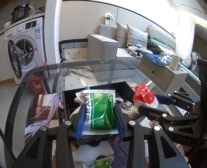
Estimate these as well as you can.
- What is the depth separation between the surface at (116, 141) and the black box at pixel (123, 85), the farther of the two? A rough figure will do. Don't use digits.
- Eighty millimetres
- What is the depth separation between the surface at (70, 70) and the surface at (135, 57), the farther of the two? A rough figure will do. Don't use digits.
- Six hundred eight millimetres
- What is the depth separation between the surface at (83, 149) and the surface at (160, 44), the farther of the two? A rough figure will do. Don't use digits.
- One thousand six hundred thirty millimetres
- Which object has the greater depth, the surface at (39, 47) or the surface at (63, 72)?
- The surface at (39, 47)
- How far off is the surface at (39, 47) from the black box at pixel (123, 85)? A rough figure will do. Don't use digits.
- One thousand eight millimetres
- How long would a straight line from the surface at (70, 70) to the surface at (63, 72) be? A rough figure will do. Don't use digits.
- Fifty millimetres
